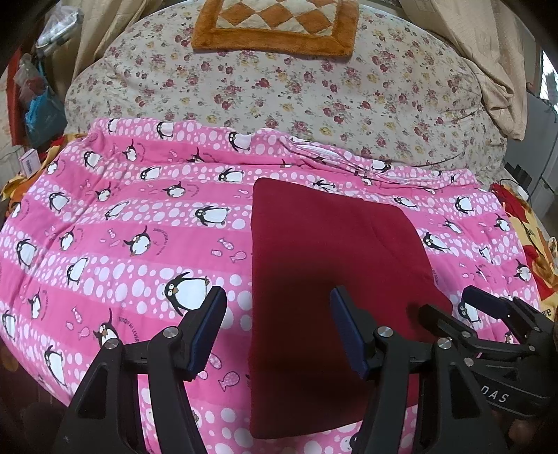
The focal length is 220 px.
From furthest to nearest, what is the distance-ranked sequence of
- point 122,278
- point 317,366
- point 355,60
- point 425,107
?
point 425,107 → point 355,60 → point 122,278 → point 317,366

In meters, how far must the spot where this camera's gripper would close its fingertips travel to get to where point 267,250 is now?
0.061

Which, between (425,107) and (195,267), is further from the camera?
(425,107)

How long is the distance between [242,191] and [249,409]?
334 millimetres

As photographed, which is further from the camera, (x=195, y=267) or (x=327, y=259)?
(x=195, y=267)

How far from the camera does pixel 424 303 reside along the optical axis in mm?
146

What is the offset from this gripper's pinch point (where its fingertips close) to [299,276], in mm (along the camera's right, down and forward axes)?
(16, -1, 39)

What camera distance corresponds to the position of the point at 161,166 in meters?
0.416

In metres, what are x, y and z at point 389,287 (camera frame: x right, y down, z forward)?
(0.093, 0.045, 0.160)

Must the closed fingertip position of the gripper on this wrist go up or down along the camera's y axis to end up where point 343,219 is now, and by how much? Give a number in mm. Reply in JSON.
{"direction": "up", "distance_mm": 50}

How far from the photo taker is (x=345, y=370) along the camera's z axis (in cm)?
12.4

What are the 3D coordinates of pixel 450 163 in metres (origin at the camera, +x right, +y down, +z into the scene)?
(0.480, -0.197, 0.435)

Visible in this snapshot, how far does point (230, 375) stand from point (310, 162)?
0.406m

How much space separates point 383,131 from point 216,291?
20.35 inches

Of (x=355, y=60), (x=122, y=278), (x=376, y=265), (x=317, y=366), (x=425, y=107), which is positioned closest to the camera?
(x=317, y=366)

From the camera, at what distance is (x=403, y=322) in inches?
5.50

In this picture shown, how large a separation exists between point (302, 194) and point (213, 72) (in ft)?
1.385

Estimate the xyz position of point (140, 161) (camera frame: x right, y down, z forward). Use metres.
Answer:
(-0.337, -0.175, 0.419)

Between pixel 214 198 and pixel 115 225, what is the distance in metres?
0.178

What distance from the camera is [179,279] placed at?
22.1 centimetres

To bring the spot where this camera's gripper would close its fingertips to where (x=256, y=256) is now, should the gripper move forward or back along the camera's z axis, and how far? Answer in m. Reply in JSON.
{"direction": "forward", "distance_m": 0.055}

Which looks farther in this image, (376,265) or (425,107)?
(425,107)

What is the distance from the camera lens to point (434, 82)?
1.207 ft

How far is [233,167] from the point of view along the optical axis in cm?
42.8

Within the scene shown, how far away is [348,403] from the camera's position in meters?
0.110

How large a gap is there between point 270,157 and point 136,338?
15.71 inches

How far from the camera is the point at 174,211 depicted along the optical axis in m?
0.309
